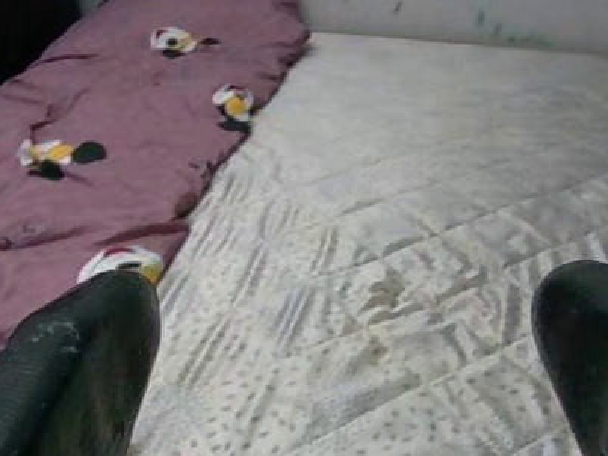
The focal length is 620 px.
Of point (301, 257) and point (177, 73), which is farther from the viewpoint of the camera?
point (177, 73)

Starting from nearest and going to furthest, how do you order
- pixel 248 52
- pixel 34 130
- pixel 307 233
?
pixel 307 233 → pixel 34 130 → pixel 248 52

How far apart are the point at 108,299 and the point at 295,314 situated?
1.807ft

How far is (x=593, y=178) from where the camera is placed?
0.86 metres

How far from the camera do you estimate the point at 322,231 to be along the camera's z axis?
75.2 cm

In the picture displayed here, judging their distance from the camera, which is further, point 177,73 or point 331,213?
point 177,73

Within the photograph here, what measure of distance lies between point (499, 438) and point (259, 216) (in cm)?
40.5

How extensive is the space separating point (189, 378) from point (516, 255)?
39.8 centimetres

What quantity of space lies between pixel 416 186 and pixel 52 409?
802mm

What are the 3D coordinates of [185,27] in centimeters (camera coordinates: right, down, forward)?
(-23.3, -39.2, 123.8)

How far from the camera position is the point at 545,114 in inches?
41.04

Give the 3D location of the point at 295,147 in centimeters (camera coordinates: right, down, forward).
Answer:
(-1.2, -12.0, 93.7)

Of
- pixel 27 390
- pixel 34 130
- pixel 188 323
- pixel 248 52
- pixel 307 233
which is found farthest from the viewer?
pixel 248 52

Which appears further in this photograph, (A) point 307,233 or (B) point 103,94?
(B) point 103,94

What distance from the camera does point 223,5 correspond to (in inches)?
50.48

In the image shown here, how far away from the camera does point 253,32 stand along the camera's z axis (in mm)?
1225

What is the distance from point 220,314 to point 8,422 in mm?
577

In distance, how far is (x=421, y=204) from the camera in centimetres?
80.4

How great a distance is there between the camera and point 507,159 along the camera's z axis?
908mm

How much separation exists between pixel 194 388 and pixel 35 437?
50.9cm

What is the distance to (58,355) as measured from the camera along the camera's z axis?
0.07m

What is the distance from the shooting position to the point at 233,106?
983 mm

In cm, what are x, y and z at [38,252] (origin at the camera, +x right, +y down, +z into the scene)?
(-29.1, 2.8, 67.8)
